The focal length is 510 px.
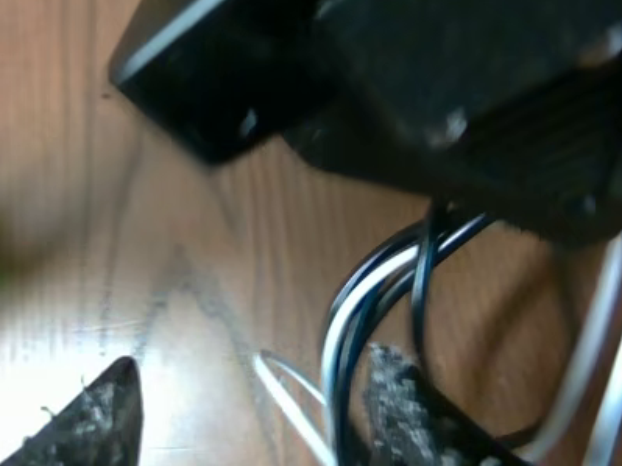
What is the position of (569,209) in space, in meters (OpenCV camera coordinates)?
(0.048, -0.004, 0.102)

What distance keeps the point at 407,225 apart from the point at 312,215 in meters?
0.044

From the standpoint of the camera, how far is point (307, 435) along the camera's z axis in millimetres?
225

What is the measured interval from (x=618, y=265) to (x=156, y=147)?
218mm

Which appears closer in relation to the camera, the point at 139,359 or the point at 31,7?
the point at 139,359

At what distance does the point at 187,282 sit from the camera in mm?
245

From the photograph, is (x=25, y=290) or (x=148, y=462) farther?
(x=25, y=290)

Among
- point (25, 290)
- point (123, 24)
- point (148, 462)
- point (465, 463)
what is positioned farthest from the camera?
point (123, 24)

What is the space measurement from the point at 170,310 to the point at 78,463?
0.588ft

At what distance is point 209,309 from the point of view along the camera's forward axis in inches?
9.49

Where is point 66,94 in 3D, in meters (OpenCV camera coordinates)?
(-0.143, -0.081, 0.277)

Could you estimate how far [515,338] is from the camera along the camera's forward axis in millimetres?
223

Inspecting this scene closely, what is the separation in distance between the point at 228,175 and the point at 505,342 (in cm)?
14.6

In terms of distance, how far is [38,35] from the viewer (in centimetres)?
28.8

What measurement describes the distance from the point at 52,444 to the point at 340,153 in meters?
0.057

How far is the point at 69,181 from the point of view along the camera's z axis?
265 mm

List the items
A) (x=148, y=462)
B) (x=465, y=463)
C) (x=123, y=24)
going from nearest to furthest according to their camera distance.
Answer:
1. (x=465, y=463)
2. (x=148, y=462)
3. (x=123, y=24)

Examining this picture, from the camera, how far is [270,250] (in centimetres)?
24.3

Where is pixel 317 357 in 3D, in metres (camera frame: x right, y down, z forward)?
(0.002, 0.056, 0.231)

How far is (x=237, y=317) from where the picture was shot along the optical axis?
23.9cm

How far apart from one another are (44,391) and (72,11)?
22.2 centimetres

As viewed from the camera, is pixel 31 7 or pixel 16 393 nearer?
pixel 16 393

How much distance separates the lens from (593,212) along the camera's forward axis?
0.103 m
